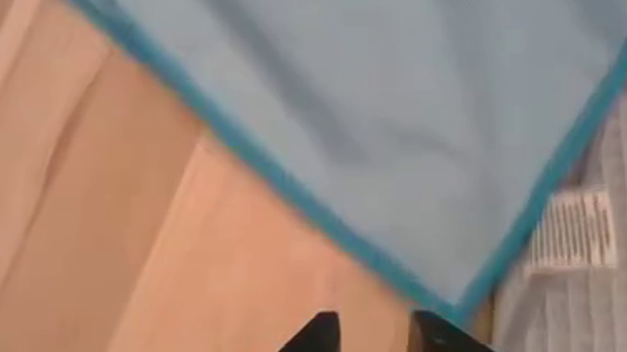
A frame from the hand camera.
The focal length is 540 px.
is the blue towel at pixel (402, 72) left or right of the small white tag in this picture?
left

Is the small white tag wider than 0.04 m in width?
no

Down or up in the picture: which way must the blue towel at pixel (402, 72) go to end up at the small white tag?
down

